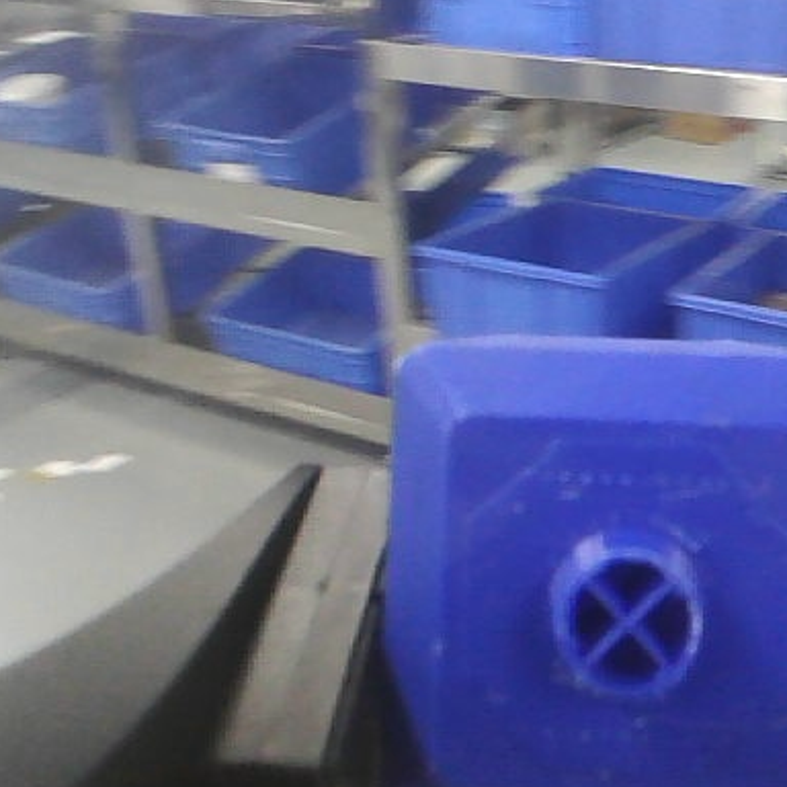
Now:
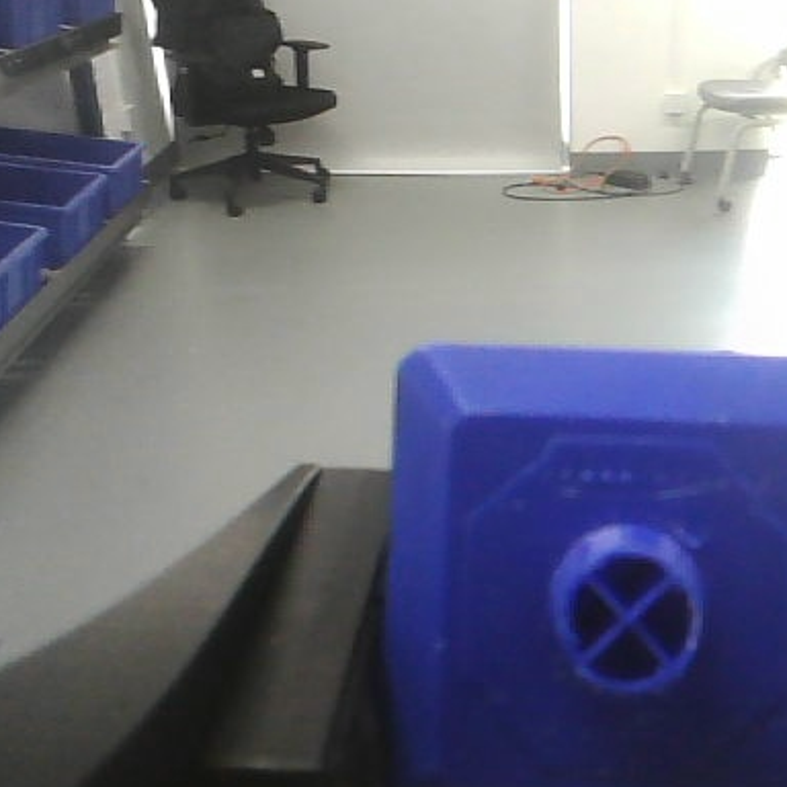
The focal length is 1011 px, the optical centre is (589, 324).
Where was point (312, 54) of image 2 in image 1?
hidden
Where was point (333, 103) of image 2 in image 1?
hidden
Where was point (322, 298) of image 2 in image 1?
hidden
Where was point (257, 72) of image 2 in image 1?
hidden
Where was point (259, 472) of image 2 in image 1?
[266, 473]
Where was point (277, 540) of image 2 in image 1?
on the gripper
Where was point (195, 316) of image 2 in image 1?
hidden
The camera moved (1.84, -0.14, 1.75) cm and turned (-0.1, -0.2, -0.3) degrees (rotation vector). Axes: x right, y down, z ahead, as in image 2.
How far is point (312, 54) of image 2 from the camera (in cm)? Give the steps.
Match in image 1: hidden, so can't triangulate
Estimated depth ≈ 409.1 cm
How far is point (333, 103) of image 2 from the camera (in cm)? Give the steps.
Match in image 1: hidden, so can't triangulate
Estimated depth ≈ 386.5 cm
